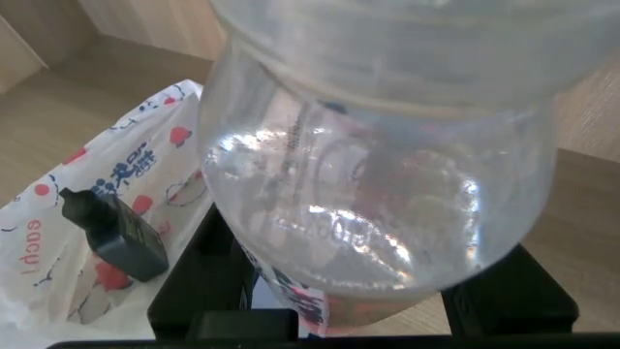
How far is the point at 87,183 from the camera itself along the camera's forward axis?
1.103ft

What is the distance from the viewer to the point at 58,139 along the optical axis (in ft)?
1.758

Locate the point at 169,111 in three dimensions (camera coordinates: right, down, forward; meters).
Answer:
(-0.166, -0.074, 0.374)

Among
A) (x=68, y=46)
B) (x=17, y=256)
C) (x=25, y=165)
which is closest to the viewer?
(x=17, y=256)

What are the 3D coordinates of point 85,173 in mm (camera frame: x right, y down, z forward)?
(-233, 0, 328)

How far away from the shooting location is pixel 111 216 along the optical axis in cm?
30.5

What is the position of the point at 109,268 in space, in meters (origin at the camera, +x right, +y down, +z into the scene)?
(-0.226, 0.108, 0.356)

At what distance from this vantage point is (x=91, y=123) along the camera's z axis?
0.555 meters

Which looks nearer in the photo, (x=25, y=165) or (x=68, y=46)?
(x=25, y=165)

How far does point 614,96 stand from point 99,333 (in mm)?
560

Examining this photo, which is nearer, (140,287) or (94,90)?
(140,287)

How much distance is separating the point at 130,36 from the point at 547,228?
2.601 ft

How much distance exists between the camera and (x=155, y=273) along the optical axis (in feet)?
1.140

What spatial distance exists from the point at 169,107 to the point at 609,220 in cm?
54.0

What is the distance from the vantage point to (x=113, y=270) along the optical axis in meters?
0.355

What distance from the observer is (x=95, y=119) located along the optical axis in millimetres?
562

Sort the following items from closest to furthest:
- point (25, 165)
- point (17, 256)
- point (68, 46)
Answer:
point (17, 256)
point (25, 165)
point (68, 46)

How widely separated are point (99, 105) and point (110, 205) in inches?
14.81

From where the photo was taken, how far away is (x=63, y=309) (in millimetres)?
326

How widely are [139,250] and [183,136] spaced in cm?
15.5

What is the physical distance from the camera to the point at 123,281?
0.345 m

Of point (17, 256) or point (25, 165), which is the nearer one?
point (17, 256)

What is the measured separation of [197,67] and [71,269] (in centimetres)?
41.4
